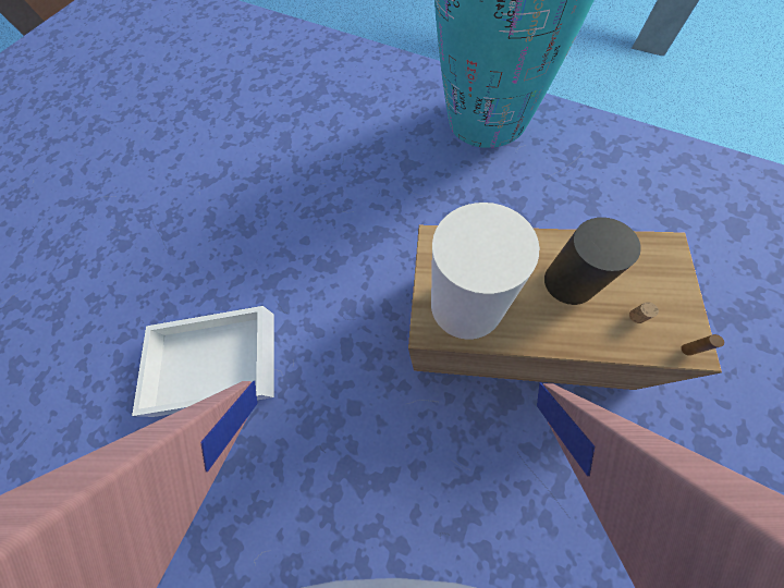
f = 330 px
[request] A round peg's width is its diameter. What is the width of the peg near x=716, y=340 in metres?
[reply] 0.004
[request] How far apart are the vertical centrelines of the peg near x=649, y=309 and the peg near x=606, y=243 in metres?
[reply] 0.027
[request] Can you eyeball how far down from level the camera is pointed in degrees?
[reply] 67
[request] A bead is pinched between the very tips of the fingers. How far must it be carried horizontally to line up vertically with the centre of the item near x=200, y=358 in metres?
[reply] 0.116
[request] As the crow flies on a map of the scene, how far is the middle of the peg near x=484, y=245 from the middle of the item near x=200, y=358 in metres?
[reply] 0.142
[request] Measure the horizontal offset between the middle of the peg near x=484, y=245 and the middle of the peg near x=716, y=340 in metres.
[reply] 0.081
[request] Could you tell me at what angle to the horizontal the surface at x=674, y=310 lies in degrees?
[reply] 0
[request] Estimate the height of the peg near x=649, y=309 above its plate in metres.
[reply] 0.008
